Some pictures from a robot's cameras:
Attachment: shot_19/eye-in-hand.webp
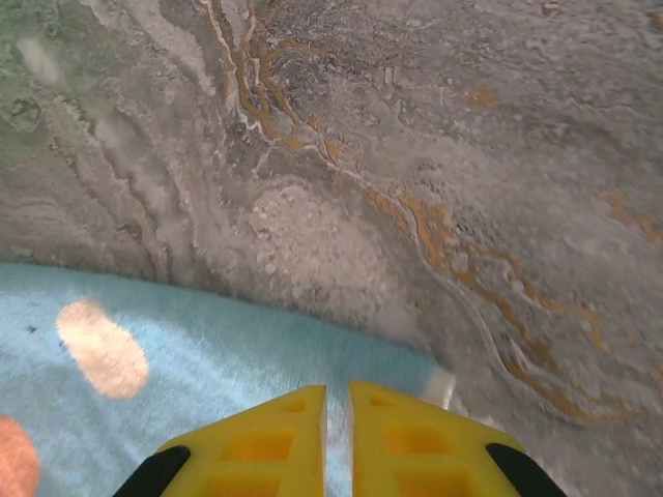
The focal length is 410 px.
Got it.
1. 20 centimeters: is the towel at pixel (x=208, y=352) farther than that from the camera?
No.
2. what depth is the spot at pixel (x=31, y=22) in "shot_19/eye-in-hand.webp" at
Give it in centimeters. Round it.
19 centimeters, roughly.
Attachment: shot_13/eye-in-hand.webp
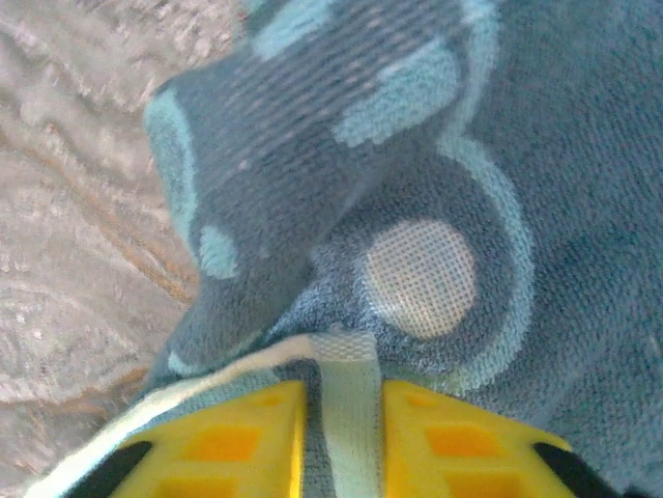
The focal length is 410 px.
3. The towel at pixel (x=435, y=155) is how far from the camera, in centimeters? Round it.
It's 8 centimeters away.
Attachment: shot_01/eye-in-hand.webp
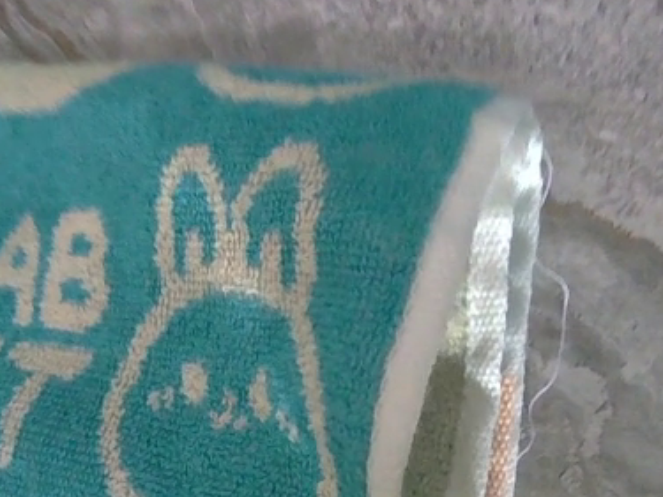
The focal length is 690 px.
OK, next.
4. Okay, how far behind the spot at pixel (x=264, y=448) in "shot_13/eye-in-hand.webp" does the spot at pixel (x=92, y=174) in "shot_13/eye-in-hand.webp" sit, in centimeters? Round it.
I'd say 5 centimeters.
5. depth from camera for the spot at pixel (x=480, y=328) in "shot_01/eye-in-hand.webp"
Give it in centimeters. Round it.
Maybe 12 centimeters.
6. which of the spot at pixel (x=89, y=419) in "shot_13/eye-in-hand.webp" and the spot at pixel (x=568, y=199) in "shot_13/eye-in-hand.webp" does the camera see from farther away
The spot at pixel (x=89, y=419) in "shot_13/eye-in-hand.webp" is deeper.
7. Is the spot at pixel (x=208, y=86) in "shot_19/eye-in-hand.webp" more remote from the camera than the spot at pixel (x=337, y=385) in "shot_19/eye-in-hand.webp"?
Yes.
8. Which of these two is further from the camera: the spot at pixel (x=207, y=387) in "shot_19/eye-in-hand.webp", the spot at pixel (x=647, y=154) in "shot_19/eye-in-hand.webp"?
The spot at pixel (x=207, y=387) in "shot_19/eye-in-hand.webp" is the farther one.
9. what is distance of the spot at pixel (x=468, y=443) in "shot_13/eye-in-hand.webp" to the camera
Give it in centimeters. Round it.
Close to 7 centimeters.
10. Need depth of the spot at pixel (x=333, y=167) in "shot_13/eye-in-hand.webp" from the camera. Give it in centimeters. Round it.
Approximately 6 centimeters.
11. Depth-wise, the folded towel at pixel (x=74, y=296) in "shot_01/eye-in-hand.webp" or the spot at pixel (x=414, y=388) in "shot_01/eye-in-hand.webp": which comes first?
The spot at pixel (x=414, y=388) in "shot_01/eye-in-hand.webp".
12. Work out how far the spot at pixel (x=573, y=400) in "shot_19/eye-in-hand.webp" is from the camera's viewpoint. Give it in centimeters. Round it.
Around 11 centimeters.
